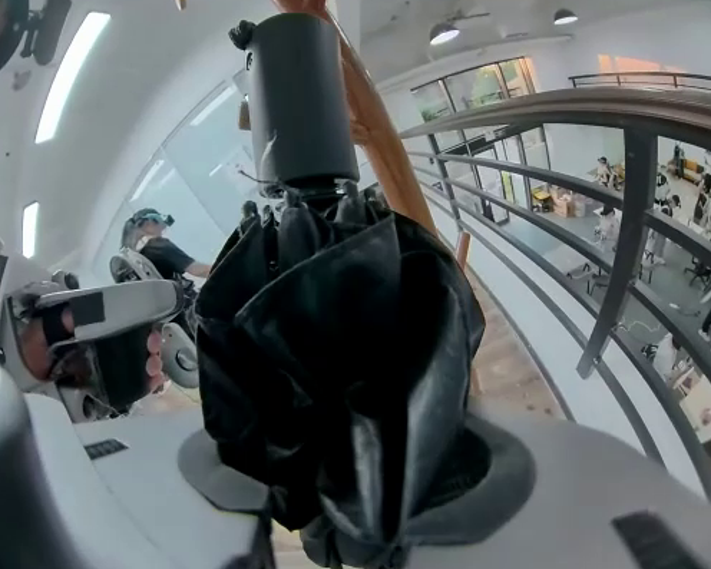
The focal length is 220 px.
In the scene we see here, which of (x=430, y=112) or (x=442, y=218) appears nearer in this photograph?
(x=442, y=218)

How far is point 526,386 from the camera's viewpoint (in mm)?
784

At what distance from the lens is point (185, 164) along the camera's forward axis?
193.2 cm

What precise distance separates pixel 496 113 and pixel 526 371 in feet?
3.556

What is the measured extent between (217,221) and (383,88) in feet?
14.340

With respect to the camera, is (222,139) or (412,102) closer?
(222,139)

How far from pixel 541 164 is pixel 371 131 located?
7139mm

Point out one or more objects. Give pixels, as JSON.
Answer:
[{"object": "dark metal railing", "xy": [632, 227]}]

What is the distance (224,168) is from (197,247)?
3.775 feet

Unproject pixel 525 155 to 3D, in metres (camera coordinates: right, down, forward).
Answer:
(4.846, -3.651, 4.667)

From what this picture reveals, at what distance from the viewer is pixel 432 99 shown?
4.068 metres

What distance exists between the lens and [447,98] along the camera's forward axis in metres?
4.017

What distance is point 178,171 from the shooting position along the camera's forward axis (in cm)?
196.7

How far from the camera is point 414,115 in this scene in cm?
413.5

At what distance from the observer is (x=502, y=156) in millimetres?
4970

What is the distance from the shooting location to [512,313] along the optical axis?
39.34 inches

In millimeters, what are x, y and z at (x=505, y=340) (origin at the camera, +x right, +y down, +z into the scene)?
(789, 298, 997)
